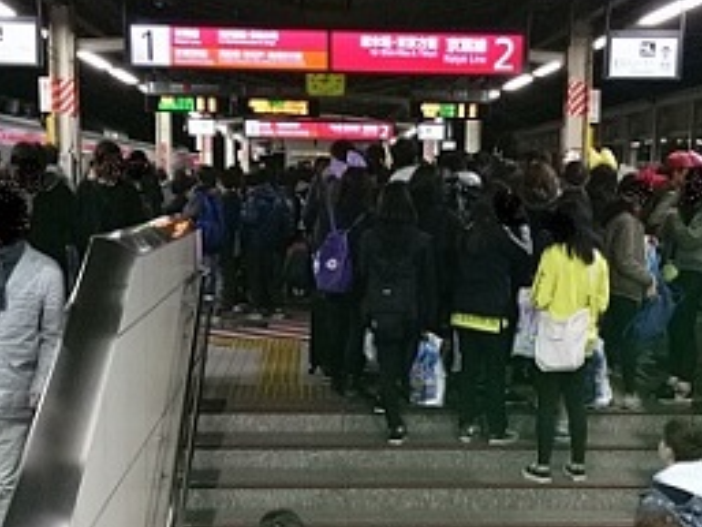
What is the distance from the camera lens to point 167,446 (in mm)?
5030

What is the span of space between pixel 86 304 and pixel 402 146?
12.3ft

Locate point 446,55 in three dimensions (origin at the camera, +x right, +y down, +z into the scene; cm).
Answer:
(82, -179, 976)

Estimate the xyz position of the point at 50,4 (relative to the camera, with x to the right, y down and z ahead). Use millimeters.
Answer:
(-3225, -2764, 11914)

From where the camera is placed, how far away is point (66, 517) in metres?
2.65

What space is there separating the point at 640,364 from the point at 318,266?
2.37 metres

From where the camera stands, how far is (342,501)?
213 inches

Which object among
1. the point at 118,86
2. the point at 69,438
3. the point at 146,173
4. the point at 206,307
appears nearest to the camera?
the point at 69,438

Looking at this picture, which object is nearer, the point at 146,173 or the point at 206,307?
the point at 206,307

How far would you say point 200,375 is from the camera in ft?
19.7

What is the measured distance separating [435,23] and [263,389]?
11.4 metres

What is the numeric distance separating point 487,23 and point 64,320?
1353 cm

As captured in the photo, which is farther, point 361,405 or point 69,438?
point 361,405

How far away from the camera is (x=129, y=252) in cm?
379

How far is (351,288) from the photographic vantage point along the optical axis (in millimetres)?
6205

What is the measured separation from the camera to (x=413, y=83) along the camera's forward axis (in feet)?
57.0

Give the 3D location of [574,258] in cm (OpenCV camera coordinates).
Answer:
(108, -2, 540)

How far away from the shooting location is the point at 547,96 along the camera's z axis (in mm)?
27119

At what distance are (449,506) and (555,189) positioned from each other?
83.8 inches

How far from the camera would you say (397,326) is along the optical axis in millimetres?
5743

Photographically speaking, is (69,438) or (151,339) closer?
(69,438)

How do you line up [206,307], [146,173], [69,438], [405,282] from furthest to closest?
[146,173], [206,307], [405,282], [69,438]

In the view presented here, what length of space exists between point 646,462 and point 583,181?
6.10 feet
